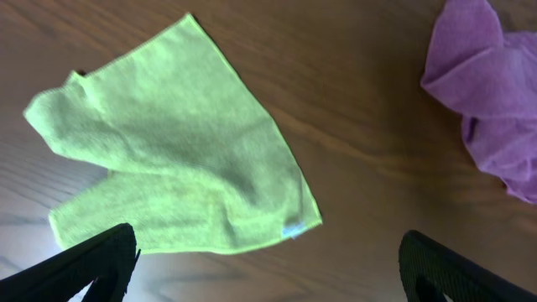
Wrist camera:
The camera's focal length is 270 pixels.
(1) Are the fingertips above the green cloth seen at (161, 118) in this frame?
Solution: No
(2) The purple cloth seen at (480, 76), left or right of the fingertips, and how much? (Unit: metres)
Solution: Right 0.26 metres
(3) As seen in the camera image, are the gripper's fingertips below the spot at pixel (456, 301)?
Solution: No
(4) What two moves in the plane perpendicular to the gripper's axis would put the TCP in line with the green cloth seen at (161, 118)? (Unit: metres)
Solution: Left 0.12 metres and down 0.03 metres
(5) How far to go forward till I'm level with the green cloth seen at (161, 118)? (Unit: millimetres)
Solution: 227 millimetres
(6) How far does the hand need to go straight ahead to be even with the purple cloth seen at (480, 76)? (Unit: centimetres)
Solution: 27 centimetres
